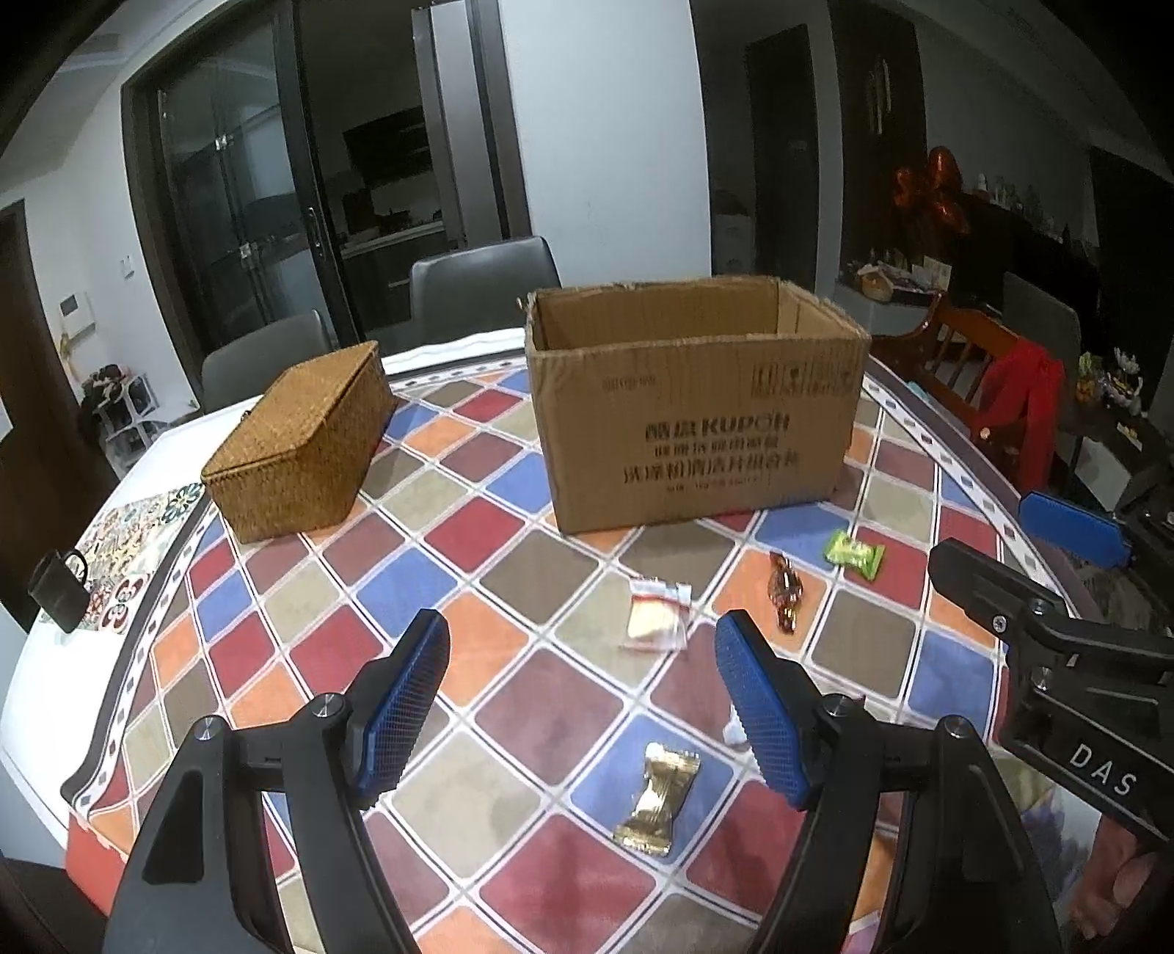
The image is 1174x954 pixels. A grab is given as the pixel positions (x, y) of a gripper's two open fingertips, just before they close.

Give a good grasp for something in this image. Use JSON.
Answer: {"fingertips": [[754, 592], [808, 586]]}

